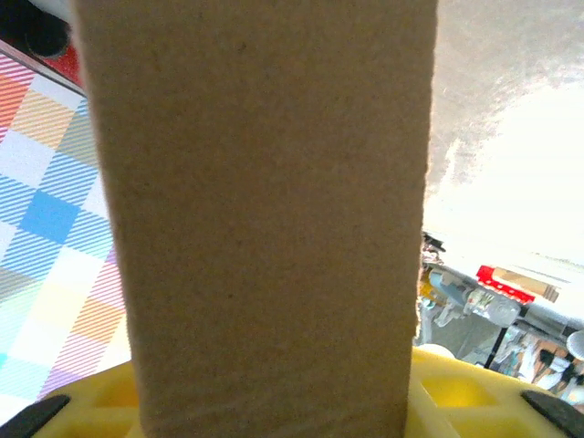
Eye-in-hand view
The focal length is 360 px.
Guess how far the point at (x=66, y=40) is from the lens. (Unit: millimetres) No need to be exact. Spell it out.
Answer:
three hundred eleven millimetres
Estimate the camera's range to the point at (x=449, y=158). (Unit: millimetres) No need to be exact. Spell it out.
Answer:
one hundred eighty millimetres
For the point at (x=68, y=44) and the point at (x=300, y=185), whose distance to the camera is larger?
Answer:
the point at (x=68, y=44)
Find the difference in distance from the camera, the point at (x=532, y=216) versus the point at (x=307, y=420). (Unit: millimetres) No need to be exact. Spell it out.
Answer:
one hundred forty-eight millimetres
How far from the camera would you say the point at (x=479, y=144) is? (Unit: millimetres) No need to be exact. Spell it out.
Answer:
one hundred forty-nine millimetres
